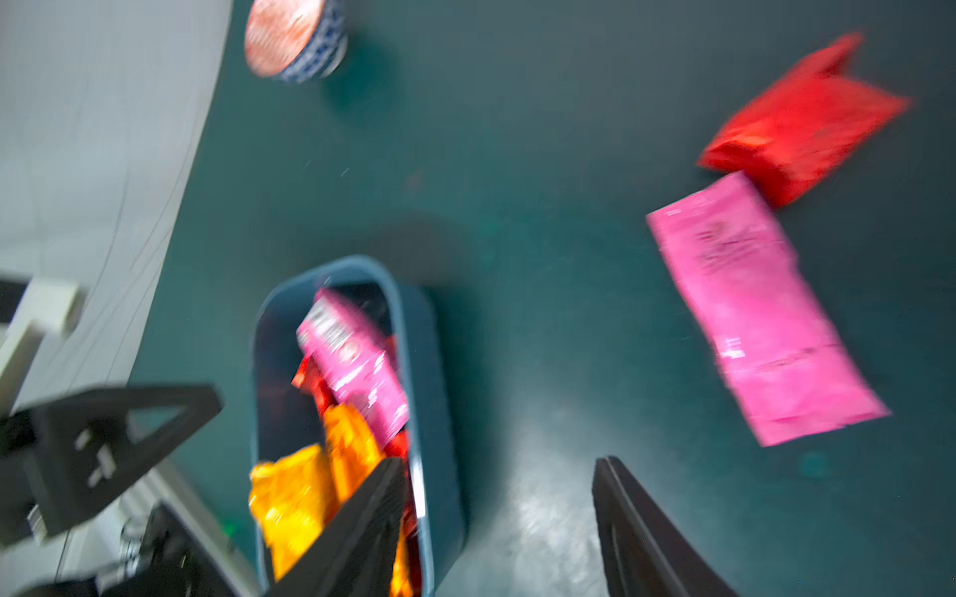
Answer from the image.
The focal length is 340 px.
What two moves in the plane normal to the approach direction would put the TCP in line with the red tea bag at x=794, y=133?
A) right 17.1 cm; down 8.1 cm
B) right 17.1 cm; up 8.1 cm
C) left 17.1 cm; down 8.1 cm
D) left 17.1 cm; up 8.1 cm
B
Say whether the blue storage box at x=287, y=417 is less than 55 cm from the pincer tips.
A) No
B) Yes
B
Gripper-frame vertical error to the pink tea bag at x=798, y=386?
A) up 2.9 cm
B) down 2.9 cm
B
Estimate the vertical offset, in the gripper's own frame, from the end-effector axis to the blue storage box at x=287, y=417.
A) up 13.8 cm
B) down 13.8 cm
B
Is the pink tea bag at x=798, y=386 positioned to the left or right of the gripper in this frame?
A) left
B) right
B
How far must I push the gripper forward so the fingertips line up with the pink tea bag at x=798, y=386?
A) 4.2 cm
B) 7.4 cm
B
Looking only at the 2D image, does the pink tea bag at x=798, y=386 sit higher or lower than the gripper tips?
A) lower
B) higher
B
